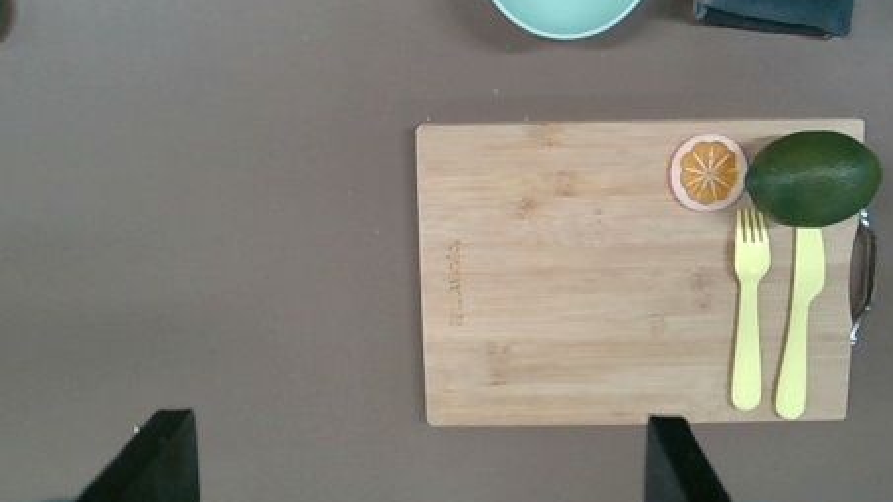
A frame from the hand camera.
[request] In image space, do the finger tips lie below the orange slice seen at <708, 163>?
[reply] Yes.
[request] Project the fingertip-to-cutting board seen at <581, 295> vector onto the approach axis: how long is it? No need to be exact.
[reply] 41 centimetres in the pointing direction.
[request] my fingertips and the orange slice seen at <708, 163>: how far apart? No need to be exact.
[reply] 44 centimetres from the fingertips.
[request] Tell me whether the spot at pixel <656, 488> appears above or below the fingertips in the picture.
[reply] The spot at pixel <656, 488> appears below the fingertips in the picture.
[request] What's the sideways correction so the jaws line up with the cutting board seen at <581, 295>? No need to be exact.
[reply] About 9 centimetres right, I think.
